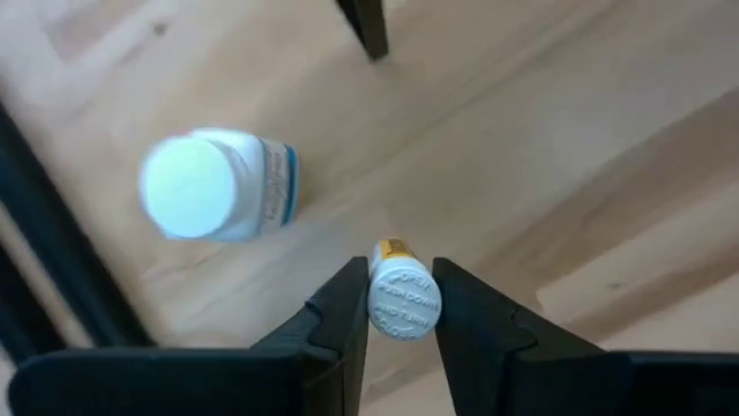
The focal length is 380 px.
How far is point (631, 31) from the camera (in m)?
0.20
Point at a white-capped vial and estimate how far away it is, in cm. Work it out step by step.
Pixel: (403, 302)
Opposite edges: (370, 289), (439, 289)
Apparent span = 439 - 370 = 69 px
Actual span: about 1.6 cm
Depth = focal length * actual span / apparent span = 380 * 1.6 / 69 = 8.8 cm
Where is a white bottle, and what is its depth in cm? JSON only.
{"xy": [219, 184], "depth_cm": 14.5}
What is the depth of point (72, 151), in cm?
24.0
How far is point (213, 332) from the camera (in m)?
0.24
